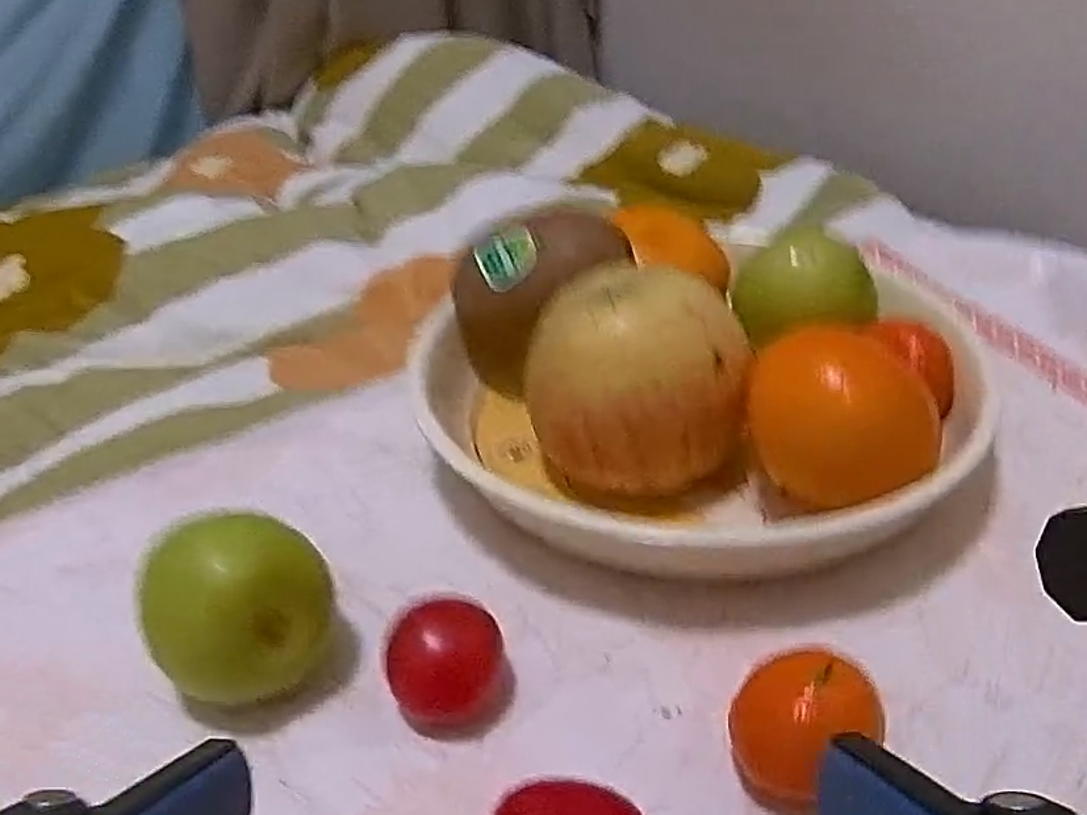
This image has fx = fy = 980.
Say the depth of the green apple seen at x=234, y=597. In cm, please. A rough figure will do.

24 centimetres

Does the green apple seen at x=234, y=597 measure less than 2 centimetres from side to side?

no

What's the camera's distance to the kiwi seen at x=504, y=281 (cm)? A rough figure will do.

33 centimetres

